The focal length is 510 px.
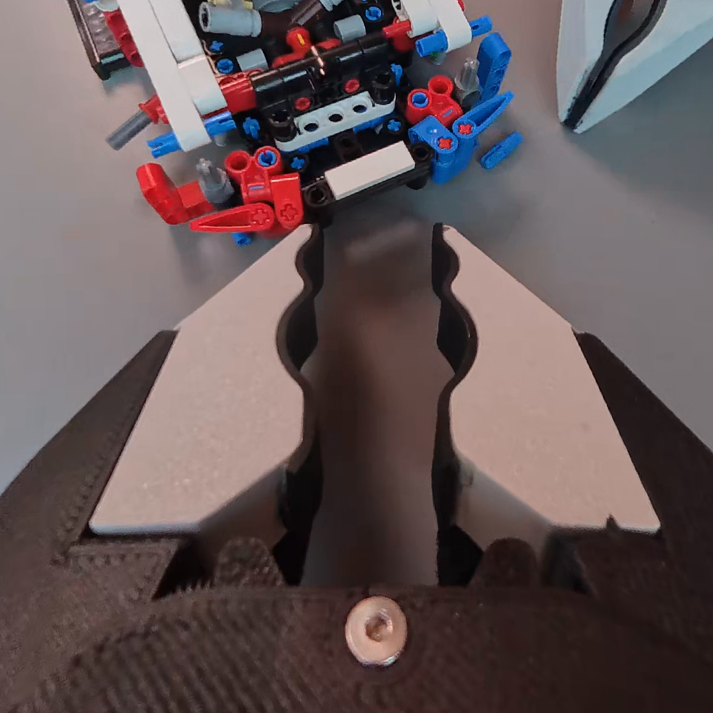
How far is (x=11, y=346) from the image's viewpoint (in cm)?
15.6

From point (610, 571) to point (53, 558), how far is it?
64 millimetres

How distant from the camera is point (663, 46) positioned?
130mm

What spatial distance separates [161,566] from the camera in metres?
0.065

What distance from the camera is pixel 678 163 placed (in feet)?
0.531

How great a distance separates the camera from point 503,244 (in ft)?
0.520

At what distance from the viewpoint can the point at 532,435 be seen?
0.251ft

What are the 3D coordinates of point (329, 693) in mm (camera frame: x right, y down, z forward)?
(-2, 29, 51)

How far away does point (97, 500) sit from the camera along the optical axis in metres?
0.071

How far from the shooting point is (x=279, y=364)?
0.289 ft

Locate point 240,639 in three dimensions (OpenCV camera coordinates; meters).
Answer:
(-0.011, 0.026, 0.055)

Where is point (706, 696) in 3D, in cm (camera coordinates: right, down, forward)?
(3.2, 3.0, 5.0)

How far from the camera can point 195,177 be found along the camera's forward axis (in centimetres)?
16.4
